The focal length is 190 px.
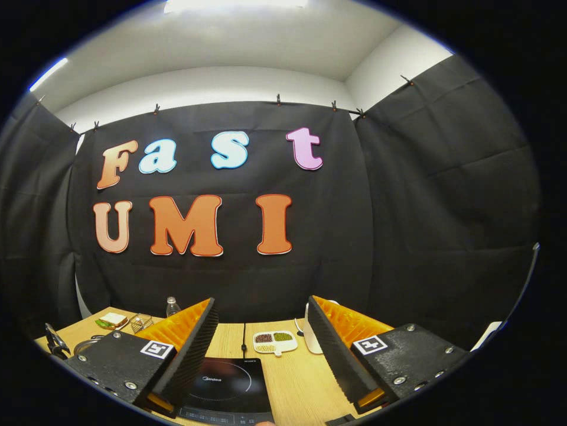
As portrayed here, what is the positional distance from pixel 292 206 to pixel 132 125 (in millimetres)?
1164

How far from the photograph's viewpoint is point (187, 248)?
790 mm

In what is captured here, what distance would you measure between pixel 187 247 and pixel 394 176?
112.7cm

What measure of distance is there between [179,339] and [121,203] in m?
1.02

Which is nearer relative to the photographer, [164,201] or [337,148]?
[164,201]

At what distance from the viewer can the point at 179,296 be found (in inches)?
29.47

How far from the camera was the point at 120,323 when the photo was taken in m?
0.43

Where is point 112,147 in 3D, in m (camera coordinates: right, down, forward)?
(-1.038, -0.488, 0.736)

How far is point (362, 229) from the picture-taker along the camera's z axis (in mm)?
987

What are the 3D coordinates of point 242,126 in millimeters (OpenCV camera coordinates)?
(-211, -541, 928)

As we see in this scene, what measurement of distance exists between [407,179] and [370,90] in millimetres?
1403

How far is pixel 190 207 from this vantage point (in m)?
0.81

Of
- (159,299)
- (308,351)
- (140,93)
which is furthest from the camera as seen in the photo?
(140,93)

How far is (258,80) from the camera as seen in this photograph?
1182mm

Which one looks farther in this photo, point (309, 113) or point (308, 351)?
point (309, 113)

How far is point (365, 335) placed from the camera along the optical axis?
8.1cm

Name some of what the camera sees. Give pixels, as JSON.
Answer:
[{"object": "cooktop", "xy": [228, 387]}]

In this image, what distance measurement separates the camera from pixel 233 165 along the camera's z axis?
885 mm
